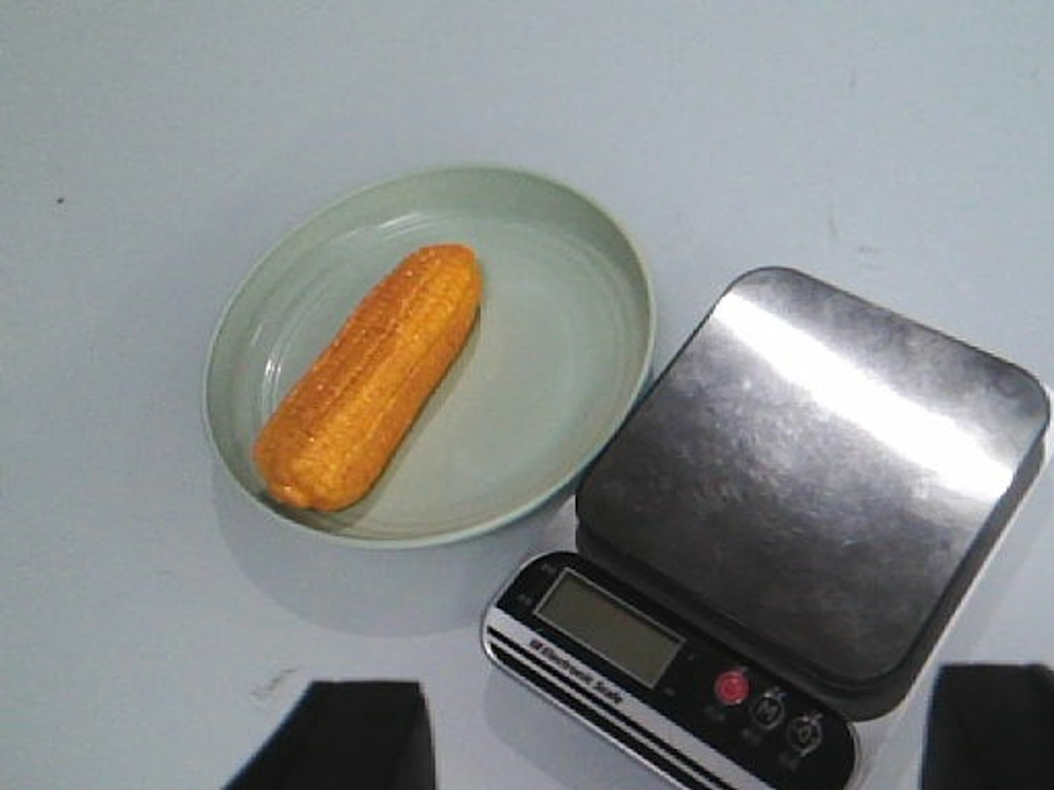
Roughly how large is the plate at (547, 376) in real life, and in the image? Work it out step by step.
Physical size ≈ 19.3 cm
Edges: (273, 513), (587, 199)
Apparent size = √((587 - 273)² + (513 - 199)²) = 444 px
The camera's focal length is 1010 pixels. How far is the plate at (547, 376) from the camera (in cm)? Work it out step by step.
Distance from the camera = focal length × physical size / apparent size = 1010 × 19.3 / 444 = 43.9 cm
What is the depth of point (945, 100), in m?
0.502
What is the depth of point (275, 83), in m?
0.571
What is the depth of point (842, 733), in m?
0.337
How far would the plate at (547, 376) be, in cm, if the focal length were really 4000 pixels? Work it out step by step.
Distance from the camera = focal length × physical size / apparent size = 4000 × 19.3 / 444 = 173.9 cm
